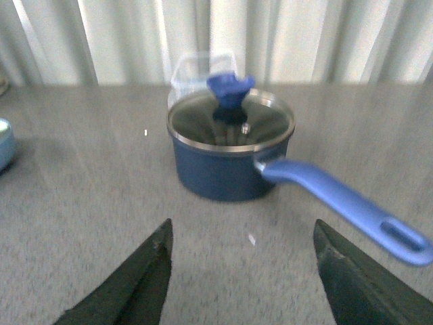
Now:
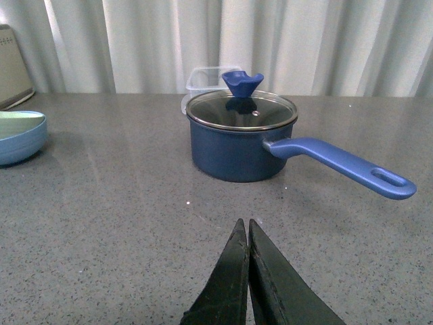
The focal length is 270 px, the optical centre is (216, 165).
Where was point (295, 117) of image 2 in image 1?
[292, 129]
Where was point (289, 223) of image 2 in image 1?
[283, 259]
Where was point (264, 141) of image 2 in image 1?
[255, 164]
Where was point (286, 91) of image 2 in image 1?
[284, 78]
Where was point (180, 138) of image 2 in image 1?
[165, 144]
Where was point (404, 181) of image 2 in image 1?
[422, 241]
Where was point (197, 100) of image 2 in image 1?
[181, 108]
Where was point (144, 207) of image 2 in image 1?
[121, 240]
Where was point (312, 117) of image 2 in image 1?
[312, 112]
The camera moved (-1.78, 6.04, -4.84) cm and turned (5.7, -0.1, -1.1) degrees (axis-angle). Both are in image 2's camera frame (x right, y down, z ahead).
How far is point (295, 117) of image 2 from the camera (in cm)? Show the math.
Match in image 1: (292, 129)
Lens distortion: small
Without the rotation = (292, 129) rotated by (-5.7, 0.1, 1.1) degrees = (292, 158)
Parallax in y = 158 - 117 = 41 px
Pixels from centre = 158 - 165 = -7 px
Depth = (focal length * move down - pixels from centre * move ahead) / parallax = (270 * 6.04 - (-7) * (-4.84)) / 41 = (1630.8 - 33.88) / 41 = 1596.92 / 41 = 38.9 cm
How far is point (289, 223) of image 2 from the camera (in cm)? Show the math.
Match in image 1: (283, 259)
Lens distortion: small
Without the rotation = (283, 259) rotated by (-5.7, 0.1, 1.1) degrees = (284, 292)
Parallax in y = 292 - 223 = 69 px
Pixels from centre = 292 - 165 = 127 px
Depth = (focal length * move down - pixels from centre * move ahead) / parallax = (270 * 6.04 - 127 * (-4.84)) / 69 = (1630.8 - (-614.68)) / 69 = 2245.48 / 69 = 32.5 cm
